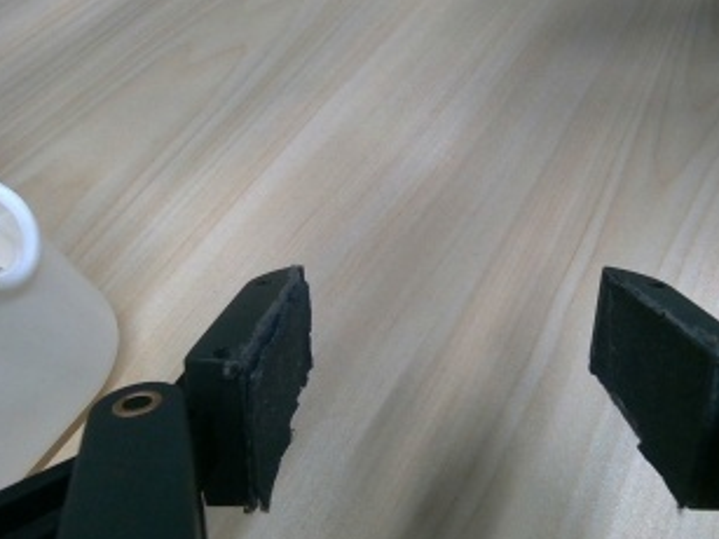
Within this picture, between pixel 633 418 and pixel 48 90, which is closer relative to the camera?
pixel 633 418

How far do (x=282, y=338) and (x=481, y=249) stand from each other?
94mm

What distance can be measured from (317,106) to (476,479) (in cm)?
13.9

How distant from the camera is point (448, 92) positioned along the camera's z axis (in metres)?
0.190

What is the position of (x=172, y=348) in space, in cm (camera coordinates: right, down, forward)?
(-5.4, 2.3, 15.2)

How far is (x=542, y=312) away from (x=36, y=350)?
12.6 cm

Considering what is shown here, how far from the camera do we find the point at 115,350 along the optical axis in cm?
14.8

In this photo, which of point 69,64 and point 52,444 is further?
point 69,64

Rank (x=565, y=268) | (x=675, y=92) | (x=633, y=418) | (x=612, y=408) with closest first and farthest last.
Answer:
(x=633, y=418)
(x=612, y=408)
(x=565, y=268)
(x=675, y=92)

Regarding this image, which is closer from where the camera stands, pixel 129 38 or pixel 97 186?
pixel 97 186

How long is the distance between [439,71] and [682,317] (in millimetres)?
149

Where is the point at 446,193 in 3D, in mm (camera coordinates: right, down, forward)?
(29, -25, 168)

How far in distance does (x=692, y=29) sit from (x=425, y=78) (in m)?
0.113

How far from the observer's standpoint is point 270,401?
0.074m

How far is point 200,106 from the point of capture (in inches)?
7.80

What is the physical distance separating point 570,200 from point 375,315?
0.075 m

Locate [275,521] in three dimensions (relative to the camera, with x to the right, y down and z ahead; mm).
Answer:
(-21, 62, 127)

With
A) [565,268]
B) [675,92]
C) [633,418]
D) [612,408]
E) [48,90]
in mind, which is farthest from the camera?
[48,90]

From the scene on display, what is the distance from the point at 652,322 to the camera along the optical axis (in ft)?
0.259

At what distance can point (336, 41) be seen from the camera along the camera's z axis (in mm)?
209

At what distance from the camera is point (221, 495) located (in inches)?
2.73

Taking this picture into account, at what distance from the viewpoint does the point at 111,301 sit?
0.162 m

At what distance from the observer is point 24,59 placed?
0.721 ft
